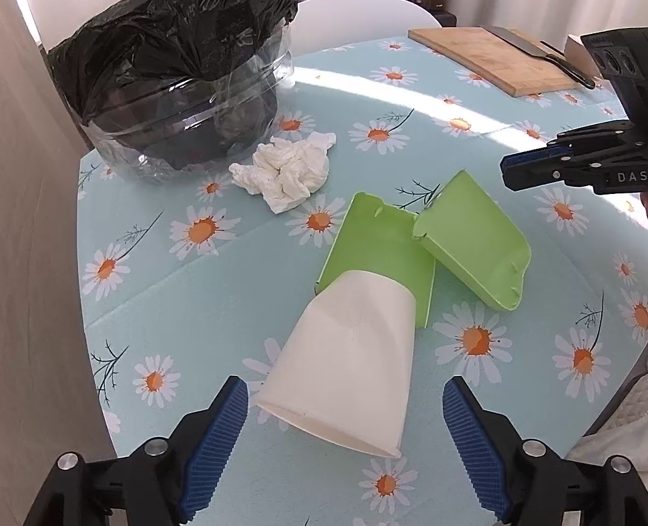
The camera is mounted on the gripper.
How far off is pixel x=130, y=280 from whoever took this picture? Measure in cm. Its depth is about 25.8 cm.
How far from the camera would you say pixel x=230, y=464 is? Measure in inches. Maybe 7.0 in.
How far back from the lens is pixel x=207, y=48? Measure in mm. Around 194 mm.
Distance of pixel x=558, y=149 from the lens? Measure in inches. The depth is 7.5 in.
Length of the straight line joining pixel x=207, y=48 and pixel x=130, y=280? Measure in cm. I get 20.0 cm.
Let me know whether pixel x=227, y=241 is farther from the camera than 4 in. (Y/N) Y
